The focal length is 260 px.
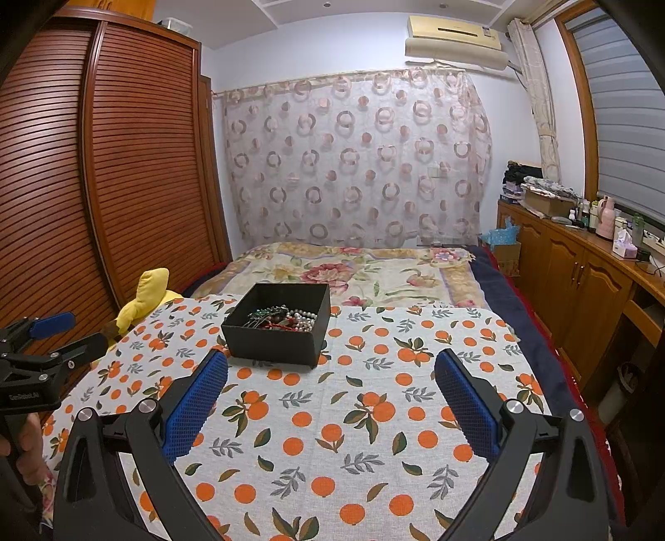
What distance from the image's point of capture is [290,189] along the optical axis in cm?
210.3

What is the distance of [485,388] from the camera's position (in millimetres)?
73

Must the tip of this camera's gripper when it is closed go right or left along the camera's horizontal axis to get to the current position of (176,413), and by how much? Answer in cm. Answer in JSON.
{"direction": "left", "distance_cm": 5.2}

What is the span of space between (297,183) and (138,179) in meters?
1.459

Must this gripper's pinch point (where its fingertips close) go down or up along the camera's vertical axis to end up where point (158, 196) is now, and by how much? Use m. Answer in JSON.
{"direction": "up", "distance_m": 0.410}

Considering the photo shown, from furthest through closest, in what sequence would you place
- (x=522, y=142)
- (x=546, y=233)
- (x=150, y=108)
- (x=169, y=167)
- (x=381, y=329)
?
(x=522, y=142)
(x=546, y=233)
(x=169, y=167)
(x=150, y=108)
(x=381, y=329)

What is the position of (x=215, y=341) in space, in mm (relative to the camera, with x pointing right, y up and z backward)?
(-187, -97, -375)

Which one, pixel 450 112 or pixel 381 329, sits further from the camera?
pixel 450 112

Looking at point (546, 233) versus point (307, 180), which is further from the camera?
point (307, 180)

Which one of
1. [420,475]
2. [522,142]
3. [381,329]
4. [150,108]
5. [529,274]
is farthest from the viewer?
[522,142]

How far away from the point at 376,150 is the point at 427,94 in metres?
0.674

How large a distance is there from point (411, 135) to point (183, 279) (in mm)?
1895

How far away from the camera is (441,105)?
155.9 centimetres

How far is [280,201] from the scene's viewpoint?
7.093 feet

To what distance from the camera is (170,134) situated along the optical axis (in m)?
0.889

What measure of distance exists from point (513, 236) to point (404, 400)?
1822 mm

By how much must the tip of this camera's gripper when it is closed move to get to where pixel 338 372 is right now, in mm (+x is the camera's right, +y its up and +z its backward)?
(7, -78, -177)

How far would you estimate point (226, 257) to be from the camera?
2.357 m

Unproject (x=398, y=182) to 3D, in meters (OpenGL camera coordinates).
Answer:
(0.546, 0.802, -1.932)

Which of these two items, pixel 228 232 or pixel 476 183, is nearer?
pixel 476 183

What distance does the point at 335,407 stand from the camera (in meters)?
0.257

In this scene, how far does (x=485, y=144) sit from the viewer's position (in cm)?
160.1

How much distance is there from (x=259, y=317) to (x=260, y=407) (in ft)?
0.515

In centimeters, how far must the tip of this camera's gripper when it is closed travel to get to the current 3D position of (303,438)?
15.6

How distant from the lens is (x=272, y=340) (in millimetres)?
309

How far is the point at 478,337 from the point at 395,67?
2.195 metres

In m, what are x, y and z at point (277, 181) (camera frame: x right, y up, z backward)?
(-0.467, 0.870, -2.088)
